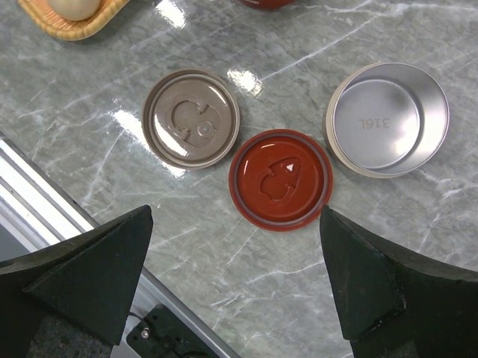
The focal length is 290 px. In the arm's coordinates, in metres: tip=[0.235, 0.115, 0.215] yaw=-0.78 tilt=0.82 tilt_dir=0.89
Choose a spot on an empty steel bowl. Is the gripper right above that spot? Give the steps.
Empty steel bowl: at (388, 118)
Going straight down, the gripper lands at: (259, 182)
Offset right in the image ≈ 0.145 m
Offset up in the image ≈ 0.071 m
Image right, in the arm's axes = (cos(yaw), sin(yaw)) = (cos(-0.78), sin(-0.78)) = (0.711, -0.703)
Image up, in the arm's axes = (-sin(yaw), cos(yaw)) = (0.703, 0.711)
Move = offset right * image right + offset up * image up = 0.145 * (0.711, -0.703) + 0.071 * (0.703, 0.711) = (0.153, -0.051) m
Target = tip + move = (0.235, 0.115) + (0.153, -0.051) = (0.388, 0.064) m
Distance to move = sqrt(0.153^2 + (-0.051)^2) = 0.161 m
Lined up (within 0.02 m)? 0.161 >= 0.02, so no
